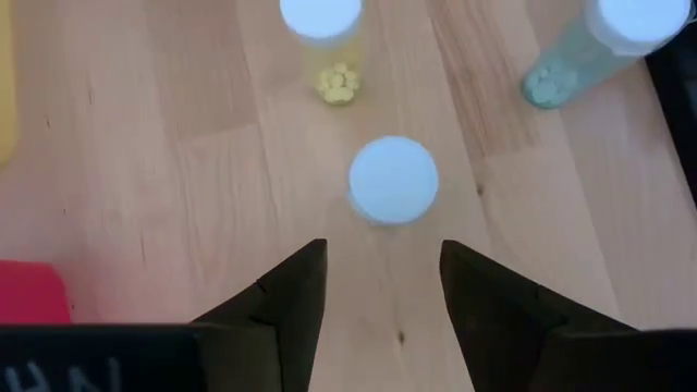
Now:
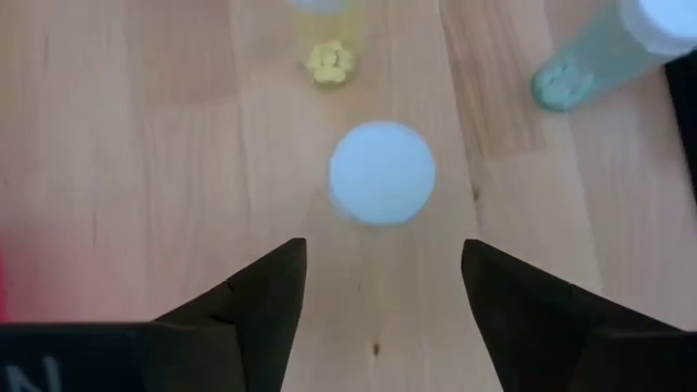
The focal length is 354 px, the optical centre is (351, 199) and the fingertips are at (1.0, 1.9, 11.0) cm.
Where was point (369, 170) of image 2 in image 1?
[380, 177]
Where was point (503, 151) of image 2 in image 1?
[501, 150]
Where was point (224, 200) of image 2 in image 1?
[254, 212]
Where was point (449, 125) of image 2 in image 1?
[450, 130]
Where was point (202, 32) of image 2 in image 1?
[221, 67]
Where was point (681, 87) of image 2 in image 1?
[663, 77]
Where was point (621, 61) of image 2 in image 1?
[595, 63]
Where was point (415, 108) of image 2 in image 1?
[417, 118]
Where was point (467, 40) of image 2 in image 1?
[460, 52]
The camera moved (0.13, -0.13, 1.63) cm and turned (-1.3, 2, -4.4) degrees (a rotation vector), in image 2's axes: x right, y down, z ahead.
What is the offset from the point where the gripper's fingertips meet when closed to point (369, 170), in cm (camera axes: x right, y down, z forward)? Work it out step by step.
Match in image 1: (380, 177)
Lens distortion: small
Corrected for the turn = (380, 177) rotated by (1.3, -2, 4.4) degrees = (370, 171)
Shift in x = 370 − 369 = 1 px, too small to triangulate
Depth ≈ 8.6 cm
Right of the camera = (x − centre x) × depth / focal length = (369 − 351) × 8.6 / 354 = 0.4 cm
Down from the camera = (y − centre y) × depth / focal length = (170 − 199) × 8.6 / 354 = -0.7 cm
From the fingertips = (right, down, depth) − fingertips = (0.4, -0.7, 8.6) − (1.0, 1.9, 11.0) = (-0.6, -2.6, -2.4) cm
Is that point where the fingertips would close? no
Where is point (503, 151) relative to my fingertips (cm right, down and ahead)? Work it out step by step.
Match in image 1: (501, 150)
Lens distortion: small
Corrected for the turn = (501, 150) rotated by (1.3, -2, 4.4) degrees = (491, 154)
Shift in x = 491 − 503 = -12 px
Pixels from centre = 491 − 351 = 140 px
Depth = (focal length × move right − pixels from centre × move ahead) / shift = (354 × 0.13 − 140 × 1.63) / (-12) = (46.02 − 228.2) / (-12) = -182.18 / (-12) = 15.2 cm
Right of the camera = (x − centre x) × depth / focal length = (503 − 351) × 15.2 / 354 = 6.5 cm
Down from the camera = (y − centre y) × depth / focal length = (151 − 199) × 15.2 / 354 = -2.1 cm
From the fingertips = (right, down, depth) − fingertips = (6.5, -2.1, 15.2) − (1.0, 1.9, 11.0) = (5.5, -4.0, 4.2) cm
Is that point where the fingertips would close? no
